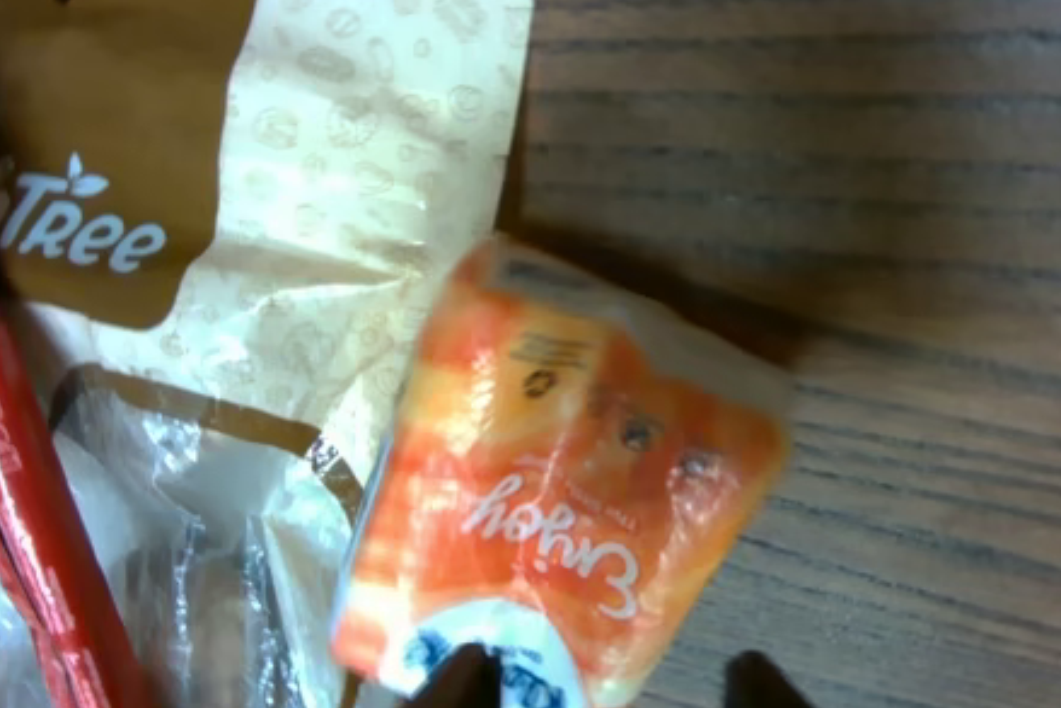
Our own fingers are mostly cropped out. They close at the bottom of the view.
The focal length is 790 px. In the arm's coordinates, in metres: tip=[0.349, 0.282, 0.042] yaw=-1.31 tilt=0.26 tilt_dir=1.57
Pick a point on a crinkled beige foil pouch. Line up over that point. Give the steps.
Crinkled beige foil pouch: pixel (221, 134)
Where the gripper would land: (630, 655)
Error right in the picture: about -0.073 m
Error up in the picture: about 0.062 m
Picture right, in the arm's axes = (cos(yaw), sin(yaw)) = (cos(-1.31), sin(-1.31)) = (0.258, -0.966)
Picture up, in the arm's axes = (-sin(yaw), cos(yaw)) = (0.966, 0.258)
Move = error right * picture right + error up * picture up = -0.073 * (0.258, -0.966) + 0.062 * (0.966, 0.258) = (0.041, 0.087) m
Target = tip + move = (0.349, 0.282) + (0.041, 0.087) = (0.390, 0.369) m
Length of the move = sqrt(0.041^2 + 0.087^2) = 0.096 m
Already lined up (within 0.02 m)? 0.096 >= 0.02, so no
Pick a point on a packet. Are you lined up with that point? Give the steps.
Packet: pixel (581, 465)
Where the gripper would land: (630, 655)
Error right in the picture: about -0.007 m
Error up in the picture: about 0.025 m
Picture right, in the arm's axes = (cos(yaw), sin(yaw)) = (cos(-1.31), sin(-1.31)) = (0.258, -0.966)
Picture up, in the arm's axes = (-sin(yaw), cos(yaw)) = (0.966, 0.258)
Move = error right * picture right + error up * picture up = -0.007 * (0.258, -0.966) + 0.025 * (0.966, 0.258) = (0.022, 0.013) m
Target = tip + move = (0.349, 0.282) + (0.022, 0.013) = (0.371, 0.295) m
Length of the move = sqrt(0.022^2 + 0.013^2) = 0.026 m
Lined up (within 0.02 m)? 0.026 >= 0.02, so no
